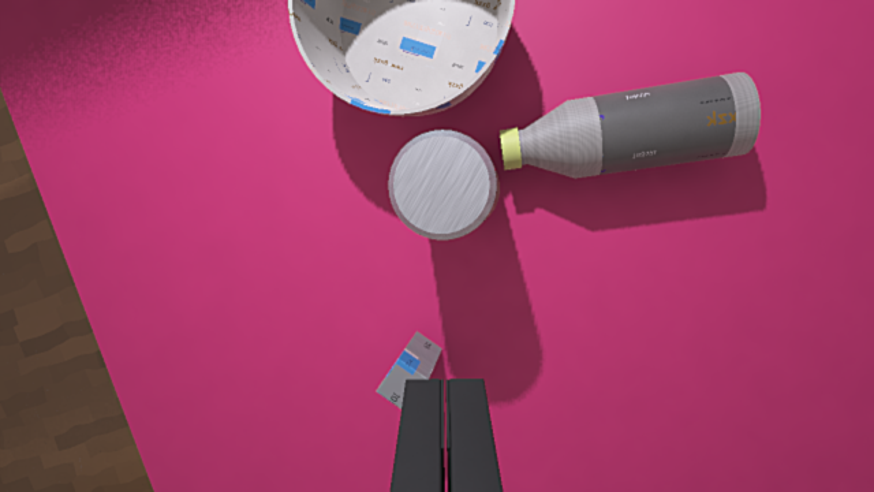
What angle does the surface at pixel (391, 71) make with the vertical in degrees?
90
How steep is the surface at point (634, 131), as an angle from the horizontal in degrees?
7
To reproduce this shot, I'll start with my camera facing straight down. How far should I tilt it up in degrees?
10
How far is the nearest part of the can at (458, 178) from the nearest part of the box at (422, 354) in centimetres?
10
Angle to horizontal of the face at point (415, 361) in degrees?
89
